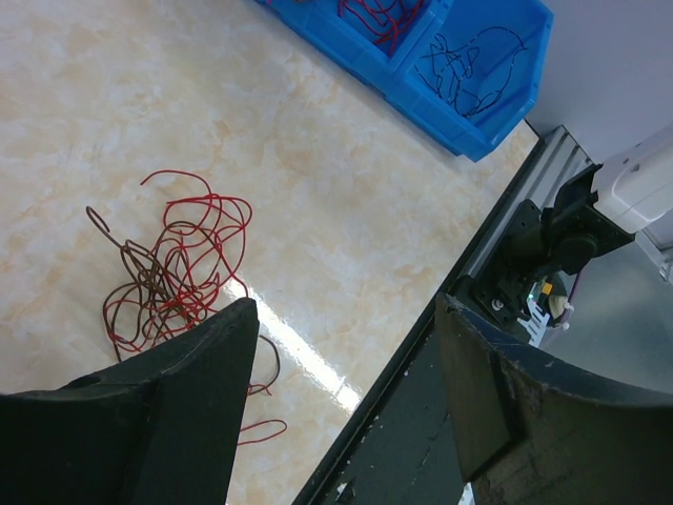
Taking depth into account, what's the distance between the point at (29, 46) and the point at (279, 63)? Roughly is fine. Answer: 23 centimeters
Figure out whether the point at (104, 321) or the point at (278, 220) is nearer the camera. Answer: the point at (104, 321)
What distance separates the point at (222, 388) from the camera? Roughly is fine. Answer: 11 centimeters
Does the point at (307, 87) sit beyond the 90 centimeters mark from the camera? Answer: no
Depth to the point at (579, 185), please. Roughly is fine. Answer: 42 centimeters
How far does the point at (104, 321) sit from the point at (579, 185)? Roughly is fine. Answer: 45 centimeters
